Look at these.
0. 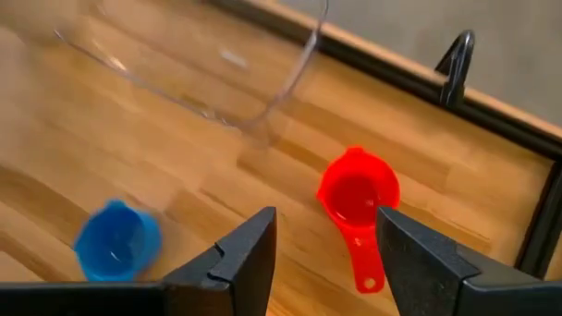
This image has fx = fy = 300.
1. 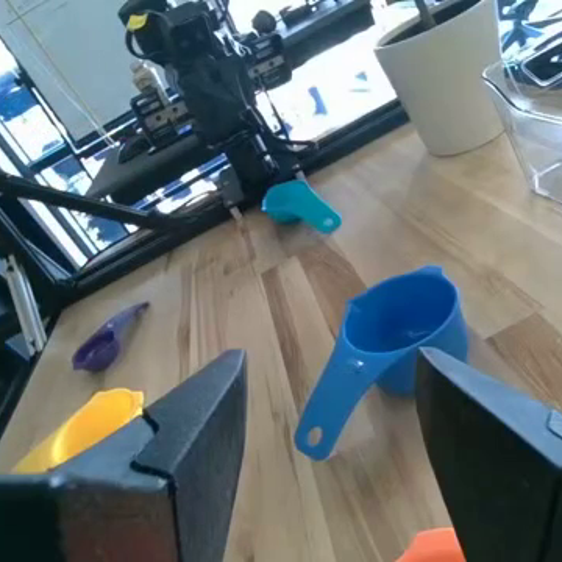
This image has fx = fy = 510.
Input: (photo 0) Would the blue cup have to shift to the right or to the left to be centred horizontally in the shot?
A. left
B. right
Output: B
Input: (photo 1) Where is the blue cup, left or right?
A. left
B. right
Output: B
